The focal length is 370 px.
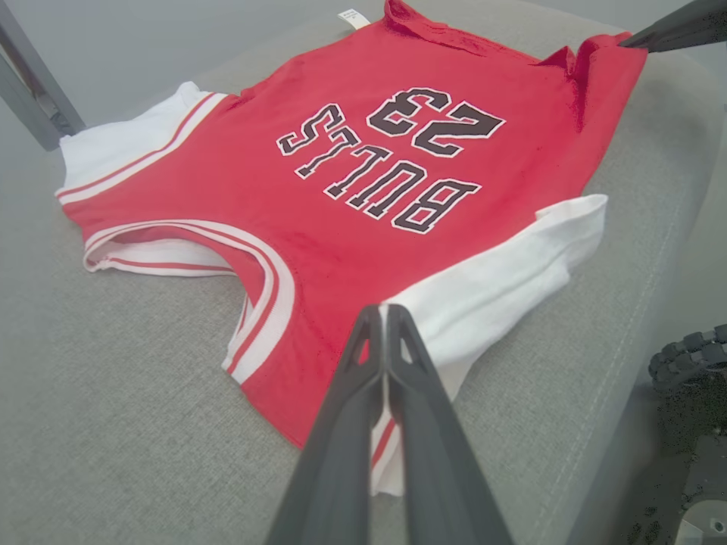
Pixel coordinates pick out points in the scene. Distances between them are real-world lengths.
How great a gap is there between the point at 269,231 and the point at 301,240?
0.070ft

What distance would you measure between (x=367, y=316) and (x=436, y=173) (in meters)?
0.191

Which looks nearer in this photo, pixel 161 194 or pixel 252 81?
pixel 161 194

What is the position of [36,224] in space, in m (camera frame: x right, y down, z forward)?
(-0.229, -0.034, 0.270)

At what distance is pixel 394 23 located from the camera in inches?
16.12

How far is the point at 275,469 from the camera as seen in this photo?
167 millimetres

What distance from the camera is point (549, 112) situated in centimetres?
30.5

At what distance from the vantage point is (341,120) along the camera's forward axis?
0.307m

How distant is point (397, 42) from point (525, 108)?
0.549ft

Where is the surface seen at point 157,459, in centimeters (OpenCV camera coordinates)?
(-9.3, 8.5, 16.9)

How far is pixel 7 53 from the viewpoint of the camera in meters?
0.488

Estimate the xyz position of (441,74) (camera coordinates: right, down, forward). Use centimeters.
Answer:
(7.2, -18.3, 34.4)

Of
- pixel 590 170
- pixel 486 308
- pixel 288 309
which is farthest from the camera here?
pixel 590 170

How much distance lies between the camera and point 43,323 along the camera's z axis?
21.4cm

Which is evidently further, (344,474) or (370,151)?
(370,151)

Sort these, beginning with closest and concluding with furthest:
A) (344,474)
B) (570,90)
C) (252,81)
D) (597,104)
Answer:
(344,474) < (597,104) < (570,90) < (252,81)

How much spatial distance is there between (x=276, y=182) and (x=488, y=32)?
34.4 centimetres

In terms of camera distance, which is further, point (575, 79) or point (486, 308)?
point (575, 79)

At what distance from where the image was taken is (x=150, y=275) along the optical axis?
0.228 metres

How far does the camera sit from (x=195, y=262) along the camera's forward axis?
0.755 feet

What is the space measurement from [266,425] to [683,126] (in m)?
0.421

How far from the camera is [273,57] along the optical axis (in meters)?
0.428

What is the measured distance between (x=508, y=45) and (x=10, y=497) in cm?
53.7
